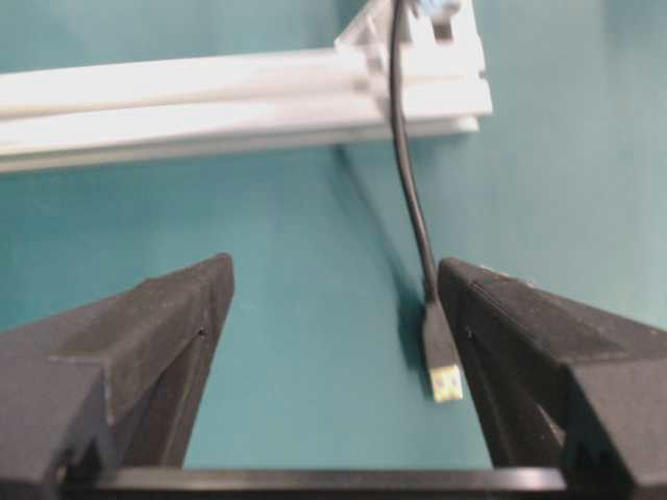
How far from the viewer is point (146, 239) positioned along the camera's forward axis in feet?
0.91

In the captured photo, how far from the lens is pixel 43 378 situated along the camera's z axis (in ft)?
0.31

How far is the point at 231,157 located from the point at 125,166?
4.5cm

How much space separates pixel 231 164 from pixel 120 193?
48mm

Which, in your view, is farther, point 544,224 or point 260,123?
point 544,224

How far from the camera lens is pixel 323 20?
29.9cm

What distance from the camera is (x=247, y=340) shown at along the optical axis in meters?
0.27

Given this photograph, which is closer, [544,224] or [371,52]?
[371,52]

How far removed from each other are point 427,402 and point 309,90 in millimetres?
137

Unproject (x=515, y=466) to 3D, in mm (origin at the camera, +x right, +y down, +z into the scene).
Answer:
(35, 40, 120)

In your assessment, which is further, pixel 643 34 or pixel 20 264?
pixel 643 34

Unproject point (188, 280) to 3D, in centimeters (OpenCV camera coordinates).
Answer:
(-2.9, 0.8, 14.4)

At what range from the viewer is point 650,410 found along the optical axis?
8.8 cm

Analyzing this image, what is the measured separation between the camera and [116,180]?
0.916ft

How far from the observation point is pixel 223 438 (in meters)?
0.27

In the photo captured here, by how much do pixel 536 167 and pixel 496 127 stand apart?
0.03 m

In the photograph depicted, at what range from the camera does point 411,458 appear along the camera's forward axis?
0.27 m

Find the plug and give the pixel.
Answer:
[442, 359]
